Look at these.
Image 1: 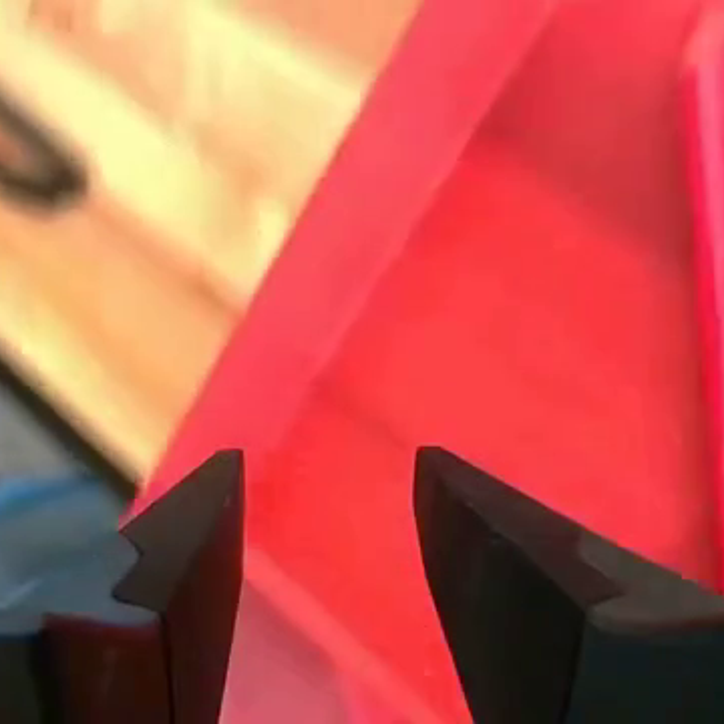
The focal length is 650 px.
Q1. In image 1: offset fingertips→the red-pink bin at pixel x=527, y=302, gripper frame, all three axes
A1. 6.9 cm to the right, 0.1 cm up, 10.5 cm forward

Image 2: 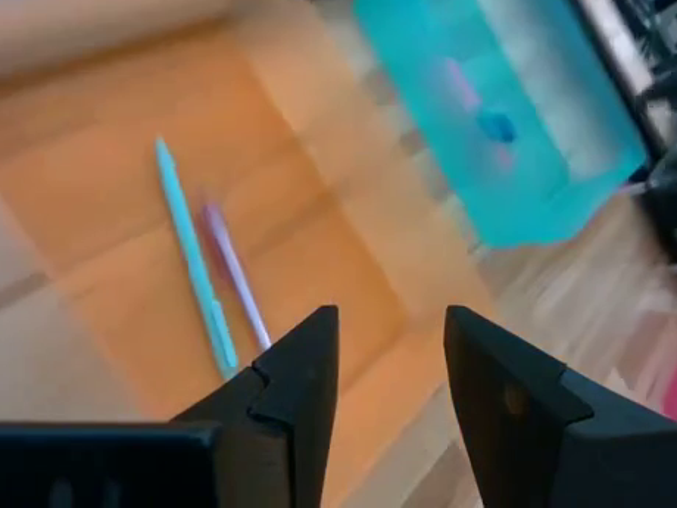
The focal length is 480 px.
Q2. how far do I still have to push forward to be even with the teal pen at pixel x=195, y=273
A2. about 14.3 cm

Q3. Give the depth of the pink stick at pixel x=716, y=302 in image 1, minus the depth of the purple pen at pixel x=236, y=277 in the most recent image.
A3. -9.0 cm

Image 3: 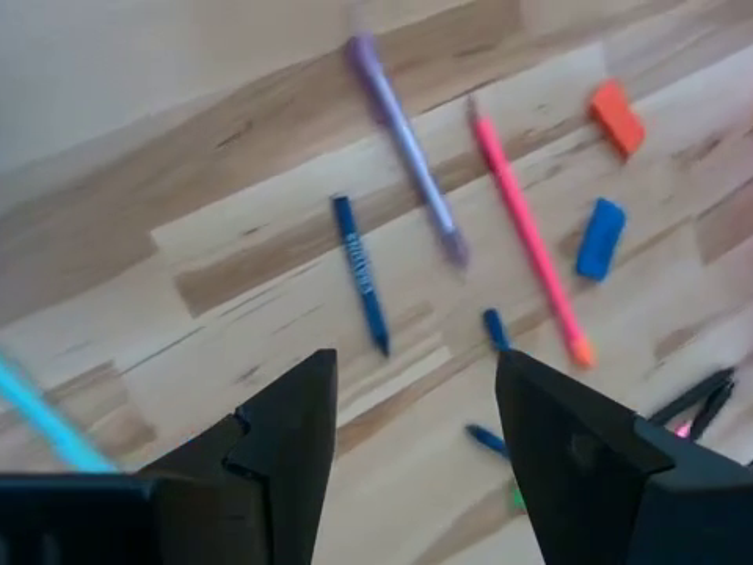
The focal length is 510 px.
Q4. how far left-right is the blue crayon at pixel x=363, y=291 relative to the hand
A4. 2.0 cm to the left

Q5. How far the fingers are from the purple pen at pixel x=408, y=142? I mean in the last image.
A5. about 18.2 cm

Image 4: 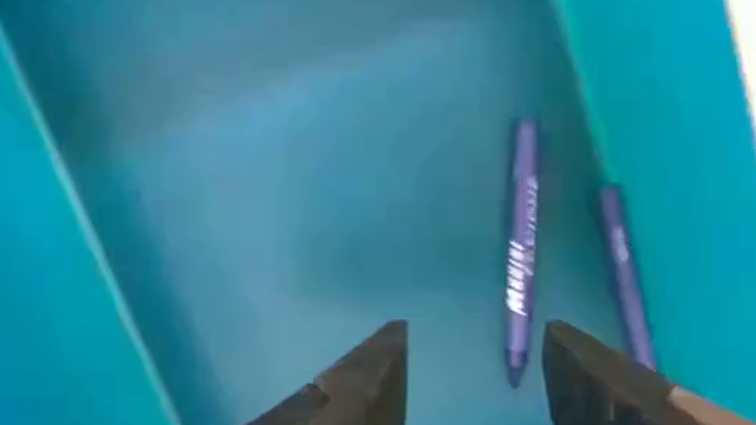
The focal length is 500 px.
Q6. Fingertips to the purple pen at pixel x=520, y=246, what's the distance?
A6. about 6.3 cm

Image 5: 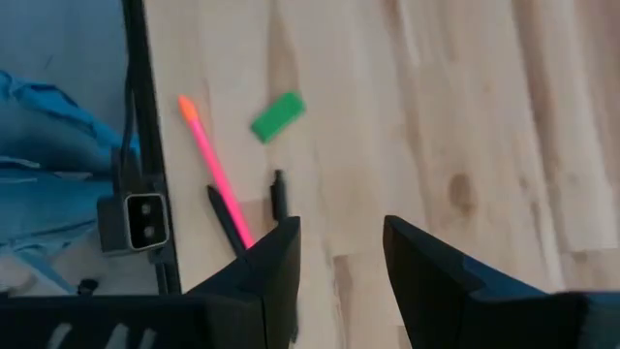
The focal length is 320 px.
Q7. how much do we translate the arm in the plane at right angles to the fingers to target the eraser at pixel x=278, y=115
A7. 4.4 cm to the left, 0.9 cm up

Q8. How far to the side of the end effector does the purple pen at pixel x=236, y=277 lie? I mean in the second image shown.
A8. 7.9 cm to the left

